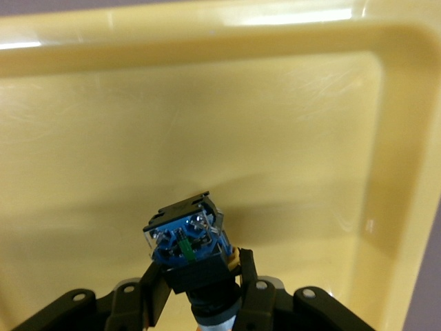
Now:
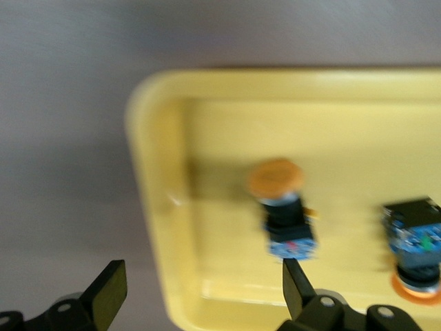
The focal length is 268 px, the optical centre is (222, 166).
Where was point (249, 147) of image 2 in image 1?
out of view
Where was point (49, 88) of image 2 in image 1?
out of view
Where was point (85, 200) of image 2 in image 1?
out of view
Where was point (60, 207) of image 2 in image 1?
out of view
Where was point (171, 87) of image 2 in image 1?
out of view
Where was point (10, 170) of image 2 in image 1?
out of view
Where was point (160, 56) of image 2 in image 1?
out of view
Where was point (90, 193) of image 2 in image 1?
out of view
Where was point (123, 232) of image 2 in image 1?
out of view
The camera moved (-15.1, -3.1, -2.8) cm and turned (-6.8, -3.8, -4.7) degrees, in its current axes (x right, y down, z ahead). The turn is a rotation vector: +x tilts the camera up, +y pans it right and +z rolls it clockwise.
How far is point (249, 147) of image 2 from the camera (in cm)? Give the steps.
In image 1: out of view, so can't triangulate
Estimated depth ~ 19.5 cm
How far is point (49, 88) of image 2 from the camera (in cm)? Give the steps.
In image 1: out of view, so can't triangulate
Estimated depth ~ 19.0 cm
